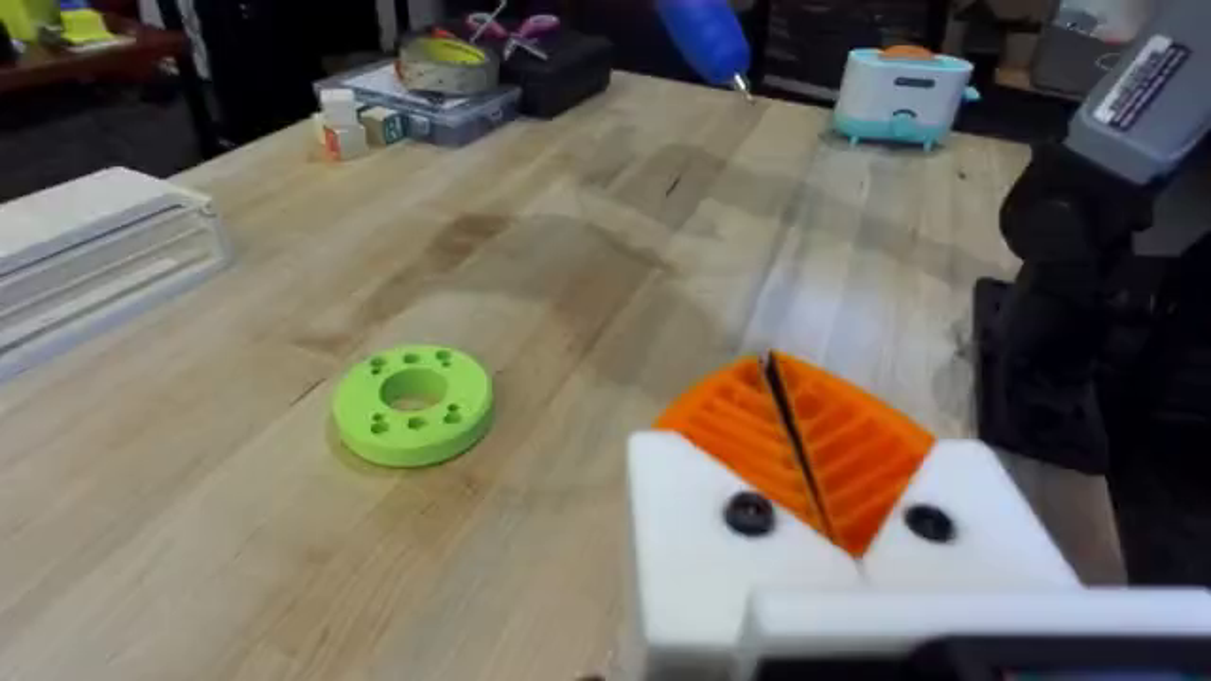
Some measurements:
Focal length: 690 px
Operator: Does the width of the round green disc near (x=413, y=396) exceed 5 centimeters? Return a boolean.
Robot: true
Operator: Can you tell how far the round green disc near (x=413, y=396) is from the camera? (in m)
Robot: 0.408
